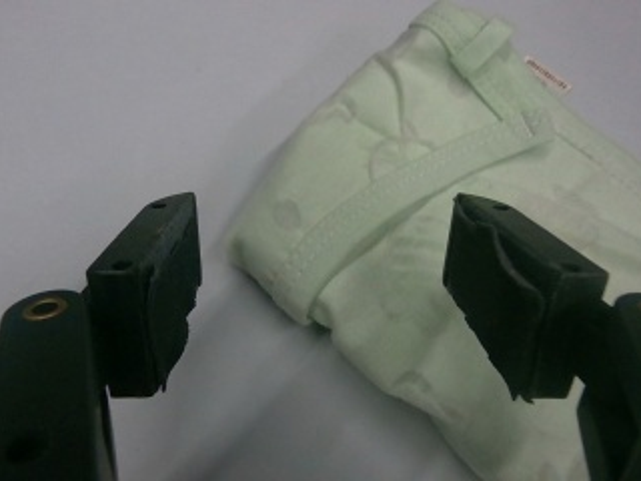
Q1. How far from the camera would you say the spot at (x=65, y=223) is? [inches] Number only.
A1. 4.8

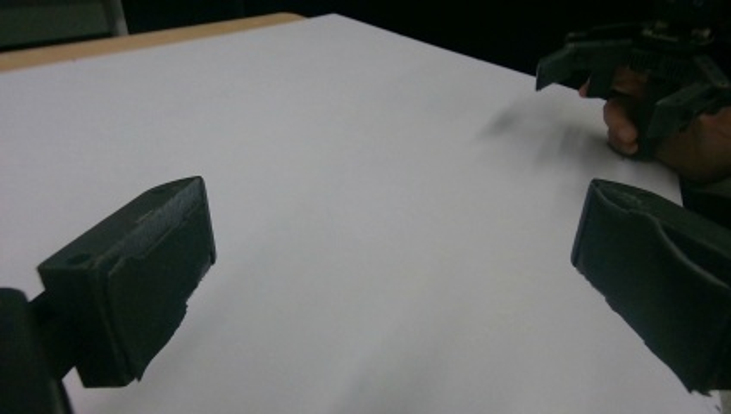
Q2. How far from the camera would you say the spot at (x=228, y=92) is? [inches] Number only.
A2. 13.3

